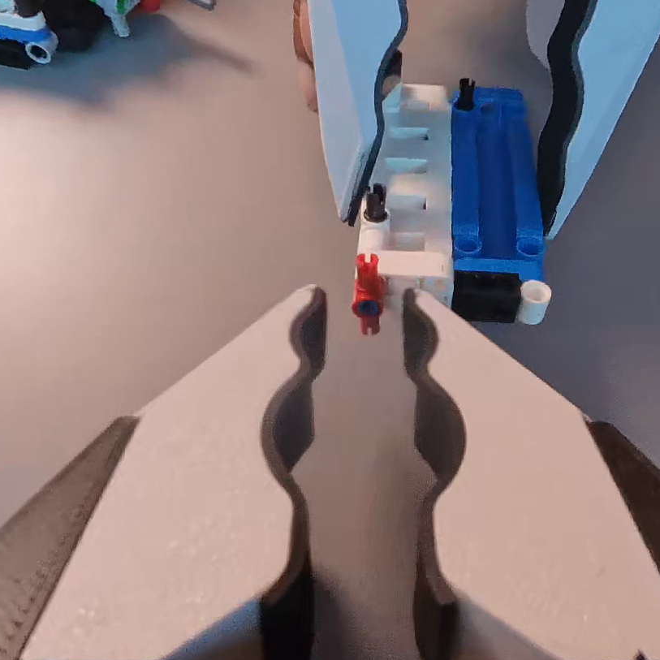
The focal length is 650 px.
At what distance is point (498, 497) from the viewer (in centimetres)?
8.1

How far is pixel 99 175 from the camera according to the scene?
0.20 meters

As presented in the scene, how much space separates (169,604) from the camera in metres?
0.07

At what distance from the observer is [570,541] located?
7.4cm

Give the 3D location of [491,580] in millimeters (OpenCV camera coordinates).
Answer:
(18, 28, 70)

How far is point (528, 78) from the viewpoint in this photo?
0.23 m

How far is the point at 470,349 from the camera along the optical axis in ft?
0.36

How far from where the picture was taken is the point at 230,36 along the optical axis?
9.32 inches

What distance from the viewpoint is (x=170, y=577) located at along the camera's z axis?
72 millimetres

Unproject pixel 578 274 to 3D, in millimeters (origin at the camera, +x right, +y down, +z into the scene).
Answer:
(76, -16, 193)

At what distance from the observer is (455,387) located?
0.332 ft
